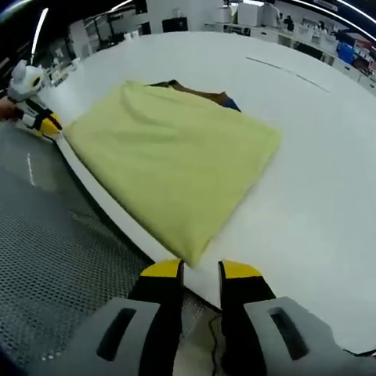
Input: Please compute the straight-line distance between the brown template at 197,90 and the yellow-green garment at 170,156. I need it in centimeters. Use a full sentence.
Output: The brown template at 197,90 and the yellow-green garment at 170,156 sit about 18.4 cm from each other.
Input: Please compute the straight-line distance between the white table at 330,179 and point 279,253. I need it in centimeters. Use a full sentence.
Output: The white table at 330,179 and point 279,253 sit about 13.2 cm from each other.
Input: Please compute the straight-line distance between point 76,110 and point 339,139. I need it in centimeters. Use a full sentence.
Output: Point 76,110 and point 339,139 sit about 60.3 cm from each other.
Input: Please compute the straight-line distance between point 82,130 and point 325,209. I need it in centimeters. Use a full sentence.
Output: Point 82,130 and point 325,209 sit about 40.6 cm from each other.
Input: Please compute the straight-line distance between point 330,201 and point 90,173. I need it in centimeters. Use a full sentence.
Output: Point 330,201 and point 90,173 sit about 32.4 cm from each other.
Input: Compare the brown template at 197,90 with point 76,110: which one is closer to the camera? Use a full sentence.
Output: Between point 76,110 and the brown template at 197,90, the nearer to the camera turns out to be the brown template at 197,90.
